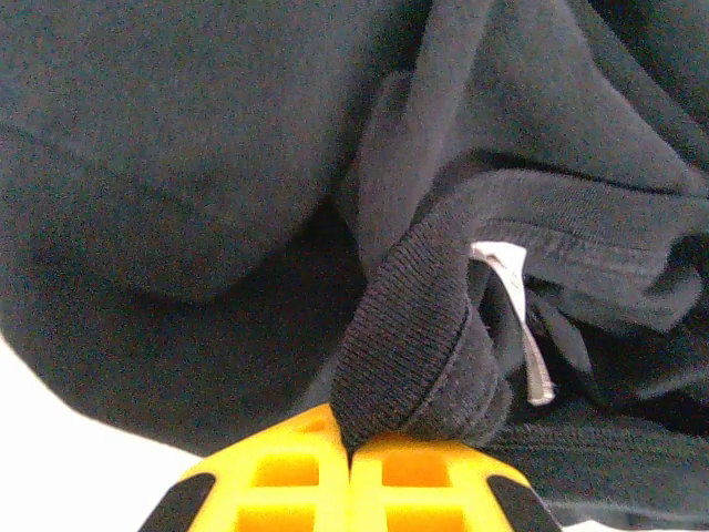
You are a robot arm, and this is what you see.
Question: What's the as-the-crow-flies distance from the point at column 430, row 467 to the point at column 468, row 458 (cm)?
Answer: ~0.7 centimeters.

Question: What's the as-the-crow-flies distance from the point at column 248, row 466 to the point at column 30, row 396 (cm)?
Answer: ~12.9 centimeters.

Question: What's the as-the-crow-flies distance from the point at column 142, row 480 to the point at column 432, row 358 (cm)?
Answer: ~14.0 centimeters.

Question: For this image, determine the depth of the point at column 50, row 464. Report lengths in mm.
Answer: ~154 millimeters.

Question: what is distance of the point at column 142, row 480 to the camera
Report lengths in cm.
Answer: ~16.2 centimeters.

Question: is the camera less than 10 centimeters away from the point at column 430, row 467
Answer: Yes.

